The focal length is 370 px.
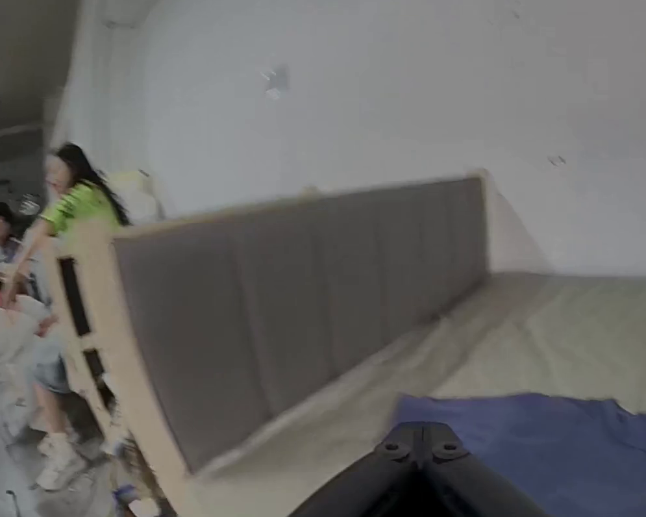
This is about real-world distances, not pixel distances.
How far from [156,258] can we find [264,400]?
0.279m

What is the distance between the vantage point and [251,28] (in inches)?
75.84

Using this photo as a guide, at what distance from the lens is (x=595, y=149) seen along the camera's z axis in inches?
34.84

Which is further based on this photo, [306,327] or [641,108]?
[641,108]

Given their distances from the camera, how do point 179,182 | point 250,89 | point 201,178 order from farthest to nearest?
point 179,182
point 201,178
point 250,89

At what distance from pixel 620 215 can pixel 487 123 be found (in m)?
0.555

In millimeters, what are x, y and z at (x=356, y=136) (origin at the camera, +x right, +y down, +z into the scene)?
(128, -532, 1551)

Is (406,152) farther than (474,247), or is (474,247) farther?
(406,152)

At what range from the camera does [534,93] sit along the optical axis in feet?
3.235

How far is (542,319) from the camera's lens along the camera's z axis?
0.739m

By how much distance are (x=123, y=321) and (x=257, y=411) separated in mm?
256

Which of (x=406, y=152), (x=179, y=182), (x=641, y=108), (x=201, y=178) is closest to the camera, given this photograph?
(x=641, y=108)

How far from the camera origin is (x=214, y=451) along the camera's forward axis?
508 mm

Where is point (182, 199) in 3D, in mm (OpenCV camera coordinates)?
(-1167, -474, 2909)

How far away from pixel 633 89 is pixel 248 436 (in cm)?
132.2

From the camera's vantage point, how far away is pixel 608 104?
81.9 centimetres

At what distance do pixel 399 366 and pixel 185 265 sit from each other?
44.2cm

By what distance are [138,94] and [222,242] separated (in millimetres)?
3760

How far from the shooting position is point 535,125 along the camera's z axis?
101.0 cm

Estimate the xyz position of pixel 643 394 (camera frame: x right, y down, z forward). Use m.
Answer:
(0.478, 0.217, 0.387)

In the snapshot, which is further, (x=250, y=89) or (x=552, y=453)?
(x=250, y=89)

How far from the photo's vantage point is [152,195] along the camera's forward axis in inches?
130.87

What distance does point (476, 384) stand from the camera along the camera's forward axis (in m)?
0.564
